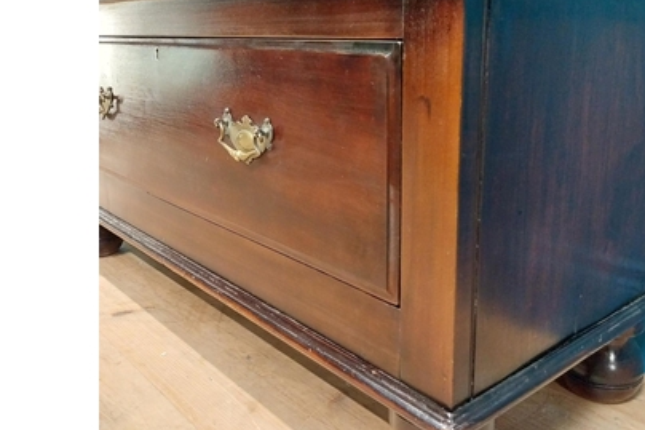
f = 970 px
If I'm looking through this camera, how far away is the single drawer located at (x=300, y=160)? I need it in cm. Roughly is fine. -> 89 cm.
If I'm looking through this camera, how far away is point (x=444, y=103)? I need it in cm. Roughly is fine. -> 75 cm.
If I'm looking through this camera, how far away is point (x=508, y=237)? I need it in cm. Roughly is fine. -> 82 cm.
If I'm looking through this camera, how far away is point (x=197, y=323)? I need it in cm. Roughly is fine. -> 126 cm.
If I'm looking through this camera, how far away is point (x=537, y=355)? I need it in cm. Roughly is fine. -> 89 cm.
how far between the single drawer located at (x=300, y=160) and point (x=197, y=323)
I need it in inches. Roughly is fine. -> 18 in.
